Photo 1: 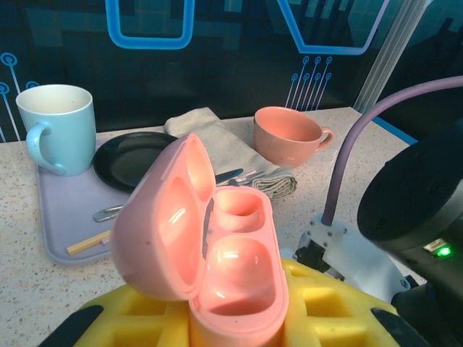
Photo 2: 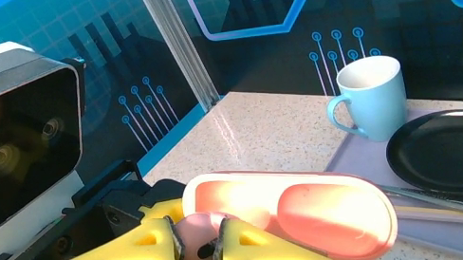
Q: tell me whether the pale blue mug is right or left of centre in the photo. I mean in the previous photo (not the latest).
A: Left.
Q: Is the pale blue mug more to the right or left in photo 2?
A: Right.
